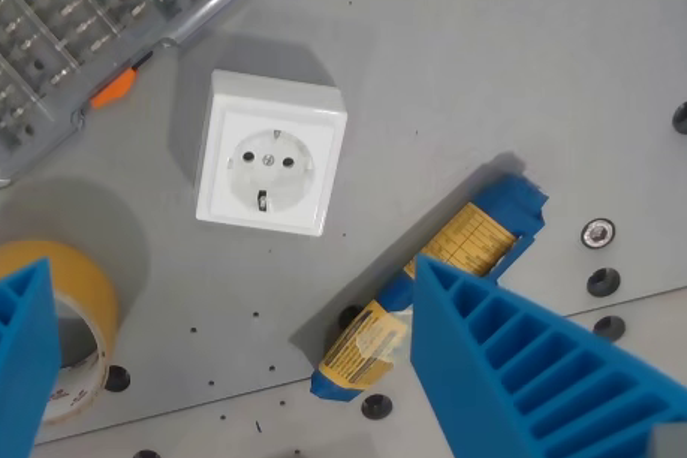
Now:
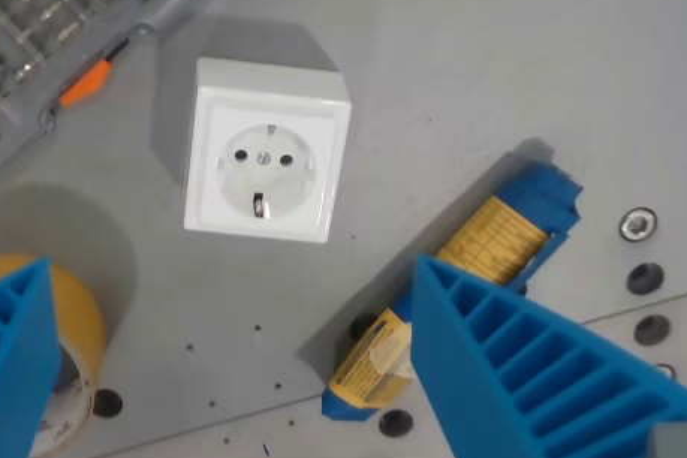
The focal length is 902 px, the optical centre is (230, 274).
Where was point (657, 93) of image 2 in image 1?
[617, 116]
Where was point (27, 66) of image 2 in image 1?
[64, 71]
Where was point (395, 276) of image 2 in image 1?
[381, 270]
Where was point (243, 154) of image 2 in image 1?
[250, 156]
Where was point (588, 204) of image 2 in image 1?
[553, 213]
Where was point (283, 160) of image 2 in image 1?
[285, 162]
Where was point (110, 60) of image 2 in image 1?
[136, 69]
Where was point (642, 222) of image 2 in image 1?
[602, 231]
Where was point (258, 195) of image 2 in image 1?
[262, 192]
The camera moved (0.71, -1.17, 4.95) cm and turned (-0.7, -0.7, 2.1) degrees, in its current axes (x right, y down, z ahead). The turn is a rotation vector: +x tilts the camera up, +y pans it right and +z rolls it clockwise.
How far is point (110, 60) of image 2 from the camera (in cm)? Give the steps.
Same point in image 1: (136, 69)
Lens distortion: small
Without the rotation = (136, 69) rotated by (0.7, 0.7, -2.1) degrees = (139, 61)
Shift in x = 139 − 110 = 29 px
Pixels from centre = 139 − 230 = -91 px
Depth = (focal length × move right − pixels from centre × move ahead) ÷ shift = (902 × 0.71 − (-91) × 4.95) ÷ 29 = (640.42 − (-450.45)) ÷ 29 = 1090.87 ÷ 29 = 37.6 cm
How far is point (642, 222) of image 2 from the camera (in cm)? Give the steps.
Same point in image 1: (602, 231)
Lens distortion: small
Without the rotation = (602, 231) rotated by (0.7, 0.7, -2.1) degrees = (613, 206)
Shift in x = 613 − 642 = -29 px
Pixels from centre = 613 − 230 = 383 px
Depth = (focal length × move right − pixels from centre × move ahead) ÷ shift = (902 × 0.71 − 383 × 4.95) ÷ (-29) = (640.42 − 1895.85) ÷ (-29) = -1255.43 ÷ (-29) = 43.3 cm
